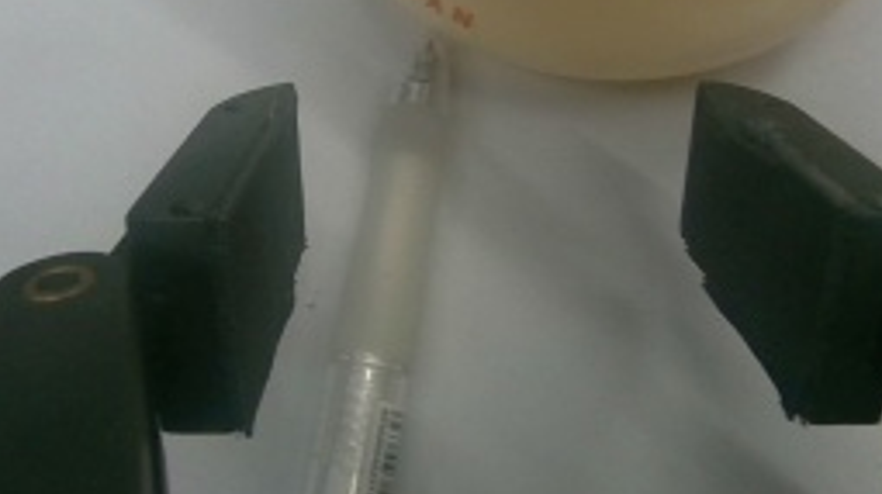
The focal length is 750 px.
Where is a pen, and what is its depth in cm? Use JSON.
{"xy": [357, 447], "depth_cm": 9.8}
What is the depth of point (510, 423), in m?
0.106
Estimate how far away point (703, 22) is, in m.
0.104
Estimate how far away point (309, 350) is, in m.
0.111
